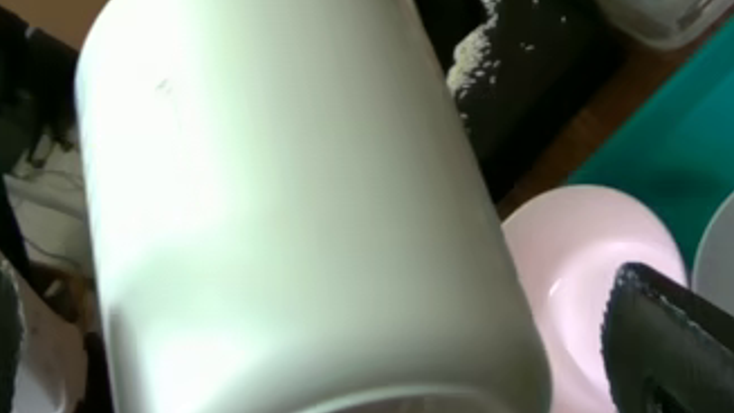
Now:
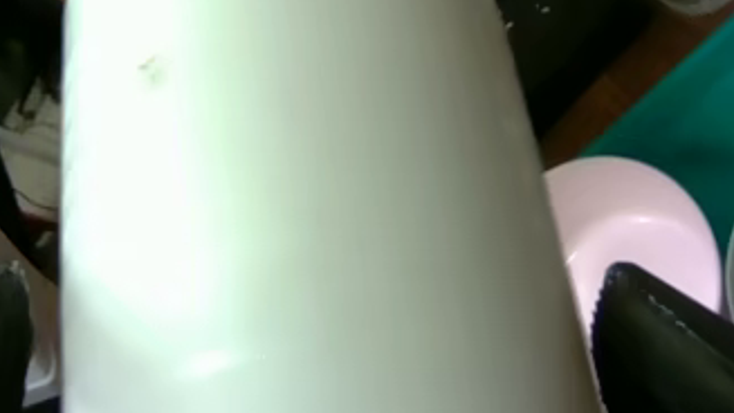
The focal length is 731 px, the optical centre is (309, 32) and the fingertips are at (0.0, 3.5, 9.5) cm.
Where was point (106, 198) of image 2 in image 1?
[126, 193]
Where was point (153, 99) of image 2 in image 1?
[166, 111]
